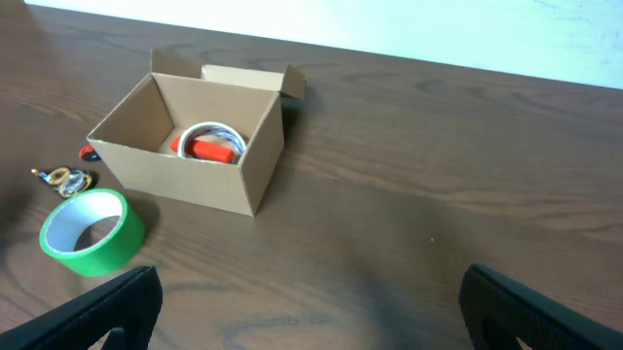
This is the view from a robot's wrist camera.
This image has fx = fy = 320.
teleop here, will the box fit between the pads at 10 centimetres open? no
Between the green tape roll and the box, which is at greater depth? the box
